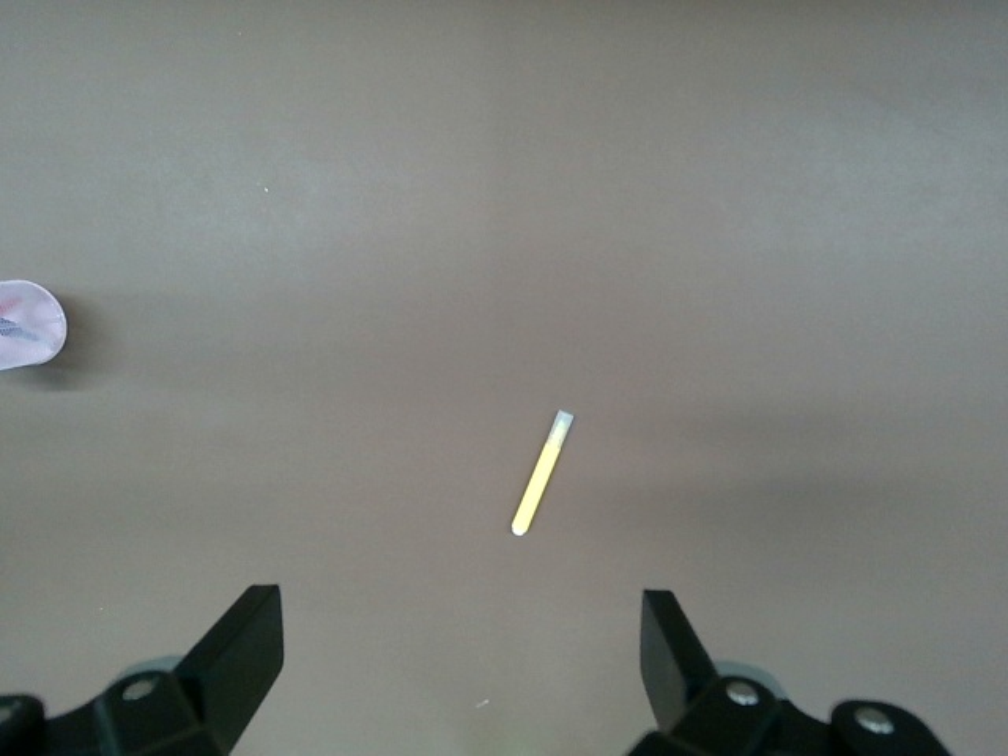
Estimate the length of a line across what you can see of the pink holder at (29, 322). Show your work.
Physical size ≈ 7.8 cm
Edge pixels: (33, 282), (33, 364)
Size in the image = 364 - 282 = 82 px
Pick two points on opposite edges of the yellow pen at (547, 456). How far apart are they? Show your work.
Physical size ≈ 13.4 cm
Edge pixels: (517, 535), (565, 413)
Size in the image = sqrt((565 - 517)^2 + (535 - 413)^2) = 131 px
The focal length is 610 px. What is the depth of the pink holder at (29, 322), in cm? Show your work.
Distance = focal length * physical size / size in the image = 610 * 7.8 / 82 = 58.0 cm
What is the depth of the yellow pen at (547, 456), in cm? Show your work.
Distance = focal length * physical size / size in the image = 610 * 13.4 / 131 = 62.4 cm
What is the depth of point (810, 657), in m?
0.641
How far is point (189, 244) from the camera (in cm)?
57.4
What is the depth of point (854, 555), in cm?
62.1
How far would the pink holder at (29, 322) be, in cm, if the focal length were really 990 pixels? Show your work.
Distance = focal length * physical size / size in the image = 990 * 7.8 / 82 = 94.2 cm
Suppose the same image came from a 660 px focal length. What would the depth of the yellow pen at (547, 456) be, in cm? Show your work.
Distance = focal length * physical size / size in the image = 660 * 13.4 / 131 = 67.5 cm
